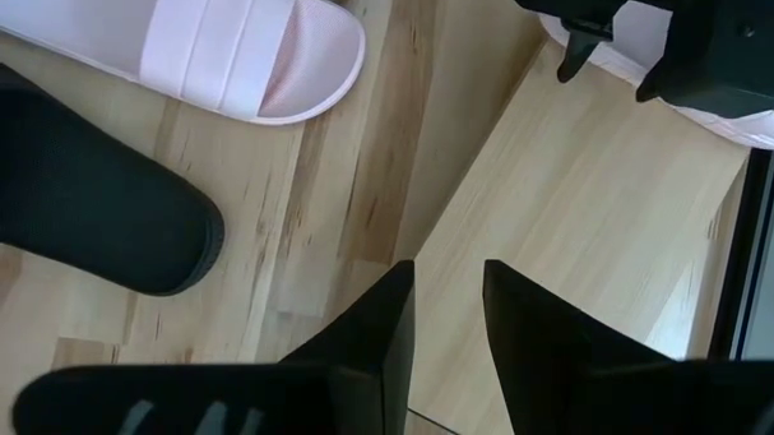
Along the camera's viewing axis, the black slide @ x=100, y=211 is 26.3 cm out.
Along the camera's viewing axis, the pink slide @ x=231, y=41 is 25.2 cm out.
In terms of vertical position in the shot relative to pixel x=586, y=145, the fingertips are further down.
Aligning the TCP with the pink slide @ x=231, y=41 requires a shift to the left.
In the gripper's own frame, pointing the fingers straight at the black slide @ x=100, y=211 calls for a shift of 21.3 cm left and 3.9 cm down.
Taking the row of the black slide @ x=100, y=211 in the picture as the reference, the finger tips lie below it.
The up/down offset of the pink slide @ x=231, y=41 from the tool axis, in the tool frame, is 6.2 cm up.
